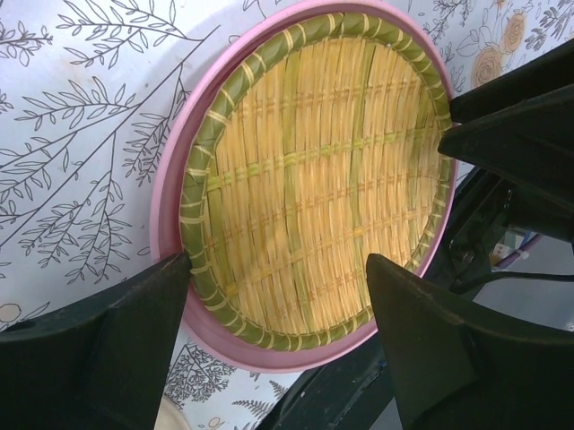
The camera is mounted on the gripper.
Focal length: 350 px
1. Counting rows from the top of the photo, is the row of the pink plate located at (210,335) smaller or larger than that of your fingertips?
larger
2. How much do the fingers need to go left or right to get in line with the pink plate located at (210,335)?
left by 3.1 cm
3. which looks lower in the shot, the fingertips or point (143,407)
point (143,407)
